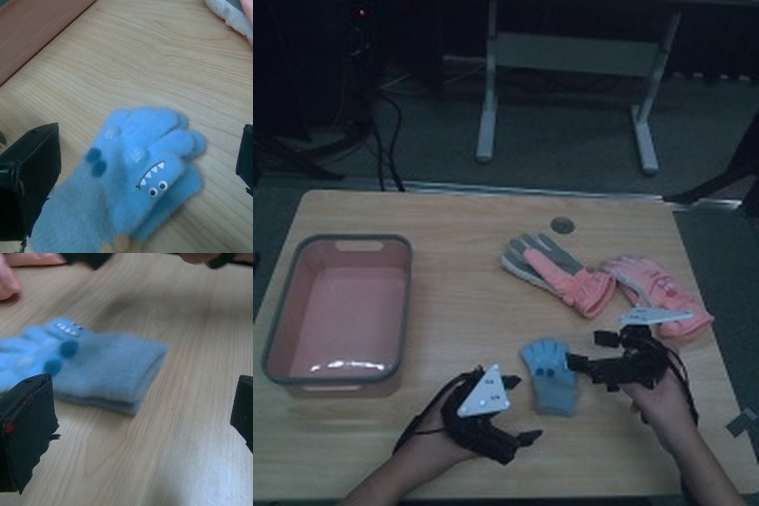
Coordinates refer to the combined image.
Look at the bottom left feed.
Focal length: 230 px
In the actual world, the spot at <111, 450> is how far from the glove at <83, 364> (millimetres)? 66 millimetres
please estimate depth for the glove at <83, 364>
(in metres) 0.17 metres
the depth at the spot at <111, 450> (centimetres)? 14 centimetres
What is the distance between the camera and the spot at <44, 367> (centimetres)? 17 centimetres
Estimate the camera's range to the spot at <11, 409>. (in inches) 3 inches
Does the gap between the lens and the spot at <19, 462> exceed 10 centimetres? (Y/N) N
